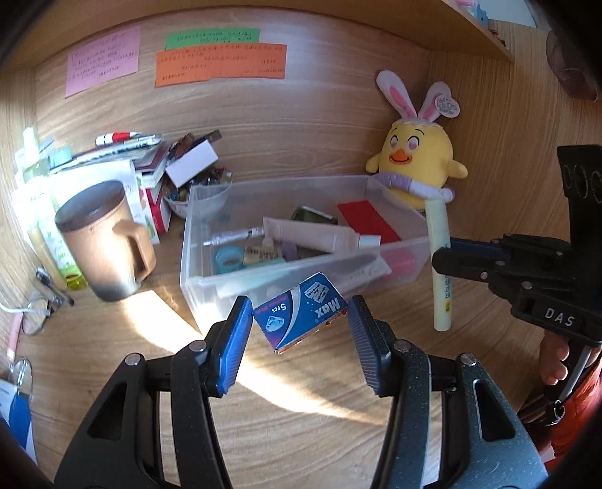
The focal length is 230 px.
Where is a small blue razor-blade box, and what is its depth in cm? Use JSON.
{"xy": [299, 318], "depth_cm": 11.7}
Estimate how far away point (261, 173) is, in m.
0.399
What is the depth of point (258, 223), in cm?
31.7
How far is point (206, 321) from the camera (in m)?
0.173
